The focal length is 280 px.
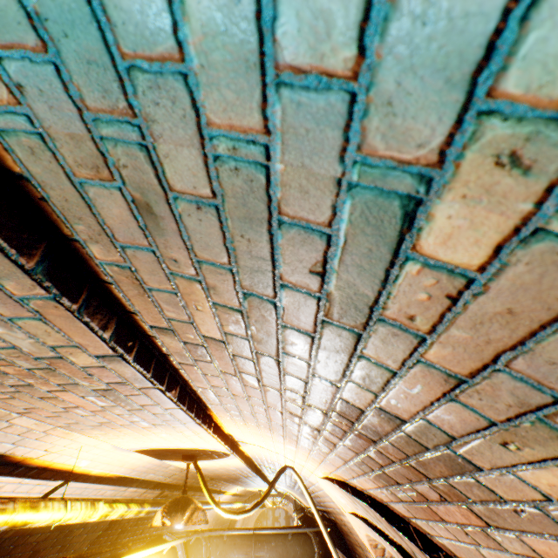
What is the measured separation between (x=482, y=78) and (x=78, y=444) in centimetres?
306

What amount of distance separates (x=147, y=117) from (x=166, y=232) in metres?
0.22

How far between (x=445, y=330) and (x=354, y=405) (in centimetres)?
51

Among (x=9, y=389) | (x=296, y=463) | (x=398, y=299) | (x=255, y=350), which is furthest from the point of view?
(x=296, y=463)

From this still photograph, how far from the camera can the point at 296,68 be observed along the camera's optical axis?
26 cm

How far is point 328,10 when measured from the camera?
0.73 feet

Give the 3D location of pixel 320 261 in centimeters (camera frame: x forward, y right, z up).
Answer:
(44, 7, 3)

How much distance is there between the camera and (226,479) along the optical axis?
5516mm

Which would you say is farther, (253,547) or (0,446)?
(253,547)

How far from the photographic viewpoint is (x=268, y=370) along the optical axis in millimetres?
953

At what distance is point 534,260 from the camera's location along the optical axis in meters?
0.29

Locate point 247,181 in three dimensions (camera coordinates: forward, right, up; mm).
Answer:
(388, -44, 135)

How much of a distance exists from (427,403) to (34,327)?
973mm

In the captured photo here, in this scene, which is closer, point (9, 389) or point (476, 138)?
point (476, 138)

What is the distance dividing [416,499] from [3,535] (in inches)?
141

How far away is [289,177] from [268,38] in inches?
5.4

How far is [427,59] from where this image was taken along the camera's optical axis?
0.22 meters

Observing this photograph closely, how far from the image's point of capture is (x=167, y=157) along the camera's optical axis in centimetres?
40

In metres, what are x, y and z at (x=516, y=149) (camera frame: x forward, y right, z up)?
(0.23, 0.20, 0.11)

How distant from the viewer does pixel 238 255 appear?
52 cm

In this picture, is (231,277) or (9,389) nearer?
(231,277)

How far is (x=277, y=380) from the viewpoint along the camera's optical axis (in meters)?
0.99

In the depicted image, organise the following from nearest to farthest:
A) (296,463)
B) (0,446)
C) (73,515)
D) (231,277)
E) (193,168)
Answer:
(193,168)
(231,277)
(0,446)
(73,515)
(296,463)
